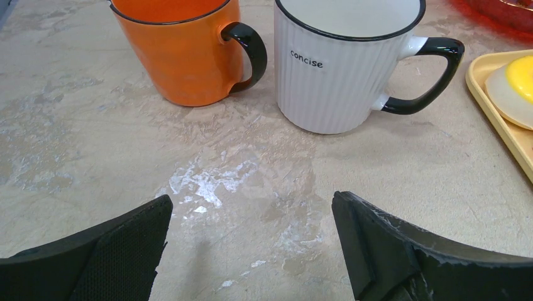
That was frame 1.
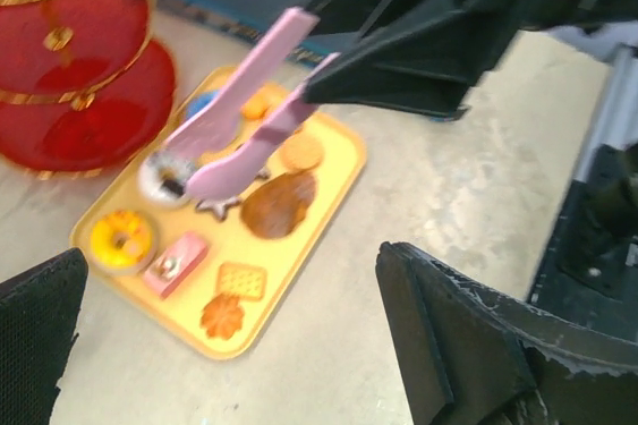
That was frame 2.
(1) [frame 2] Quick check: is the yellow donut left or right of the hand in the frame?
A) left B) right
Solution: A) left
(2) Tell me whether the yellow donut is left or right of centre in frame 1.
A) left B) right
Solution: B) right
